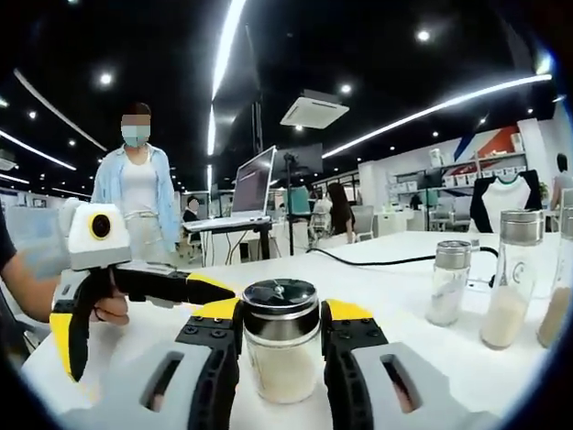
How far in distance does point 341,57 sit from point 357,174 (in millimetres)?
3881

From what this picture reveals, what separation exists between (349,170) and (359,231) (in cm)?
368.3

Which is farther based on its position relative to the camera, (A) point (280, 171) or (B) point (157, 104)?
(B) point (157, 104)

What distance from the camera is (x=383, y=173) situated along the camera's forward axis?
16.049 feet

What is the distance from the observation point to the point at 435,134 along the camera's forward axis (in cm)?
358.5

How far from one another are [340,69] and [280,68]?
868mm

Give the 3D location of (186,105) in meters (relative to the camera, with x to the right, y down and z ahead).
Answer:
(-1.704, -1.875, 2.612)

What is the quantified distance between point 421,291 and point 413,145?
18.466ft

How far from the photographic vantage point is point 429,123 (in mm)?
3360

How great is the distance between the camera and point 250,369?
126 mm

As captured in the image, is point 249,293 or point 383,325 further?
point 383,325

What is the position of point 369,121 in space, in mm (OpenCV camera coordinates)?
(1842, -2075, 3668)

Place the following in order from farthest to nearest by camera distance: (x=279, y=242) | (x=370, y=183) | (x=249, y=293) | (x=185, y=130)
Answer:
(x=370, y=183), (x=185, y=130), (x=279, y=242), (x=249, y=293)

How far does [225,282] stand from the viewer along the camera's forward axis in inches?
14.07

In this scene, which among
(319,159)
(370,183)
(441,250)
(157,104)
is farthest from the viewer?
(370,183)

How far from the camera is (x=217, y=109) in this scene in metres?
0.850

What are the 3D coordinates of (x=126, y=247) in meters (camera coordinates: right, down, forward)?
(-0.166, 0.034, 0.149)

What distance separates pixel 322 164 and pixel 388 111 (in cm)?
272.0

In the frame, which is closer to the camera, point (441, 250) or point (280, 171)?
point (441, 250)

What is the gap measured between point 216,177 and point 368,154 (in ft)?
14.910

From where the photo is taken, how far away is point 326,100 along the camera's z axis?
2566 millimetres

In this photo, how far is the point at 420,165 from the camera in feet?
13.555

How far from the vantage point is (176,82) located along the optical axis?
1.975 m
